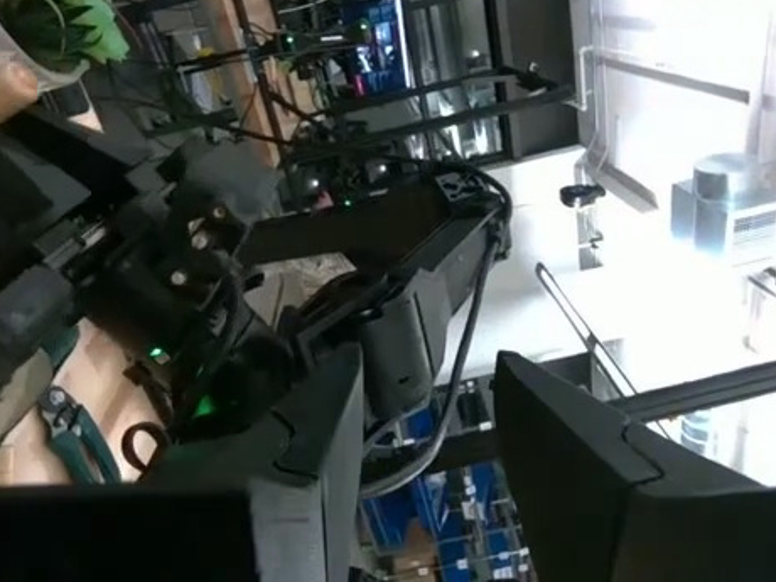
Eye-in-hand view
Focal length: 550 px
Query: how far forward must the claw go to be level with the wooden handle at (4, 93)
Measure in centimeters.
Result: I'd say 13.8 cm.
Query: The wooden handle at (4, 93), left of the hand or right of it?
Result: That's left.
